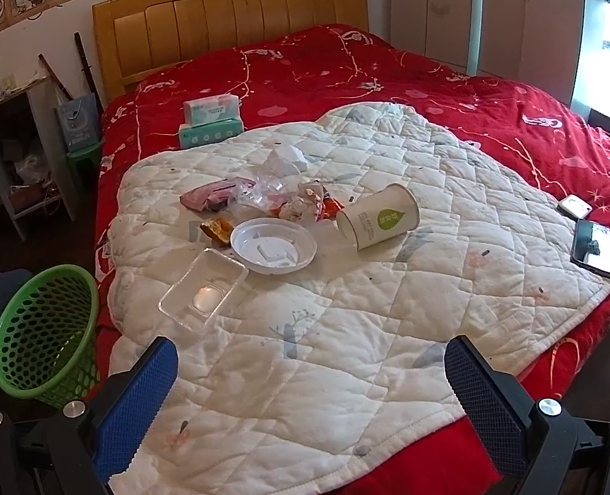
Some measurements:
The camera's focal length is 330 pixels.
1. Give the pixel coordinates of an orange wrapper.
<216, 231>
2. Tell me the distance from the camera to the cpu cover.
can't see any cpu cover
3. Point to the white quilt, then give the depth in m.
<310, 338>, 0.288 metres
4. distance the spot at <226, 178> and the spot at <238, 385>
around 0.390 metres
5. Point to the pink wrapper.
<208, 196>
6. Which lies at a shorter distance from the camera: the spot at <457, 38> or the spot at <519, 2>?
the spot at <519, 2>
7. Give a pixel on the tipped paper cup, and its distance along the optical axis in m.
<379, 218>, 0.373 metres
